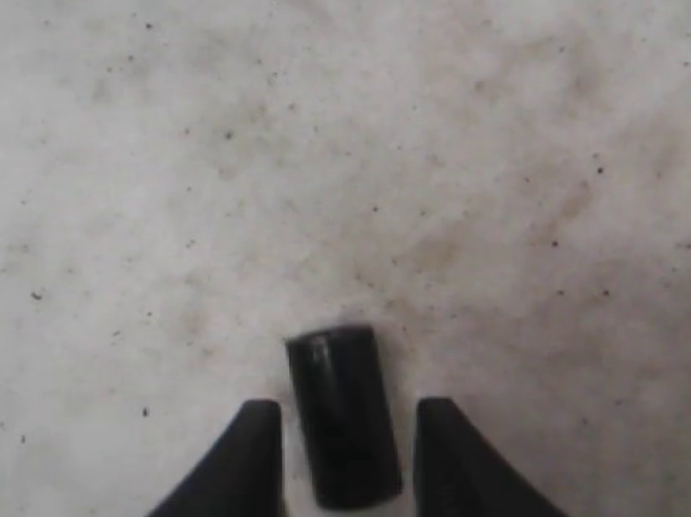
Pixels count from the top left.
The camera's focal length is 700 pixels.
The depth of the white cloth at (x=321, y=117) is 14.4cm.
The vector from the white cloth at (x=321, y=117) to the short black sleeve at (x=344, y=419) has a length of 6.1cm.
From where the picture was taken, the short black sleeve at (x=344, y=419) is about 13.3cm away.
